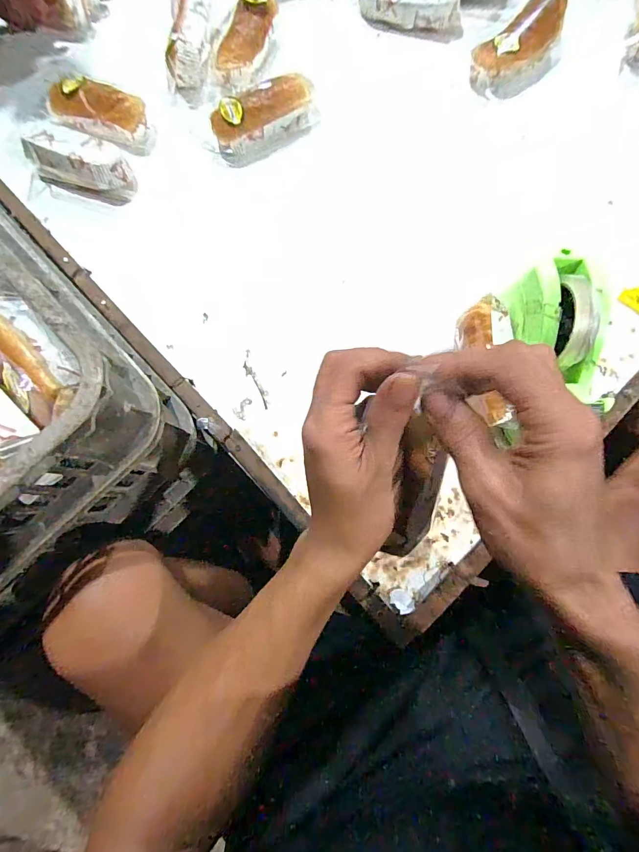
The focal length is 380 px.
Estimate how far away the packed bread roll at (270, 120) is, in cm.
51.7
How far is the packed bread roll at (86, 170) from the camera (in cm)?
50.4
